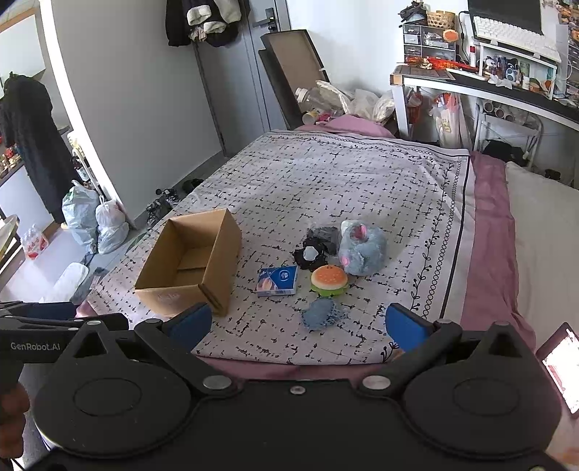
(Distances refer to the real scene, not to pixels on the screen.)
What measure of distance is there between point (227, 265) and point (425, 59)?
0.991 metres

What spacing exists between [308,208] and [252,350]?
1.125 ft

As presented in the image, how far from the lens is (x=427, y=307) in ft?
1.263

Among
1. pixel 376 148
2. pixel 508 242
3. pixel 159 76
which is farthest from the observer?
pixel 159 76

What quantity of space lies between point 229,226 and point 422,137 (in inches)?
41.80

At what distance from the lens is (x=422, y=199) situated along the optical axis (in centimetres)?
56.9

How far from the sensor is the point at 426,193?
1.918ft

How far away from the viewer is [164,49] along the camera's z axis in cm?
126.7

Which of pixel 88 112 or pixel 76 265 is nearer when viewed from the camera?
pixel 88 112

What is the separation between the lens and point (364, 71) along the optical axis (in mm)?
1109

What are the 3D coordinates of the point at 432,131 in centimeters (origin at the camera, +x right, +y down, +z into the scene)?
(66.5, -49.2, 108.1)

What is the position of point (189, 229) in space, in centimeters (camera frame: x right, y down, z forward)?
(-22.0, -1.4, 56.9)

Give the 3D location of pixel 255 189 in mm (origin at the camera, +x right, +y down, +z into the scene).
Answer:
(-94, -127, 736)

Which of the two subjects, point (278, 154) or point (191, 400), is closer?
point (191, 400)

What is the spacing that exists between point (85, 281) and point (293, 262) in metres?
1.436

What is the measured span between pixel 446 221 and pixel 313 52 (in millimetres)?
1129

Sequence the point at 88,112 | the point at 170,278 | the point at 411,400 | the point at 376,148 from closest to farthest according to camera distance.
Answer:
the point at 411,400 < the point at 170,278 < the point at 376,148 < the point at 88,112

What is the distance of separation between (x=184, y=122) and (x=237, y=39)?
2.148ft

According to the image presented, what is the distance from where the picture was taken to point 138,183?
1.469 metres

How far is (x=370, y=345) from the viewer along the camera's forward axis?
0.354 metres

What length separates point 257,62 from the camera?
1357 mm

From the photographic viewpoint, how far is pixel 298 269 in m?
0.487

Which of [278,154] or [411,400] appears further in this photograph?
[278,154]
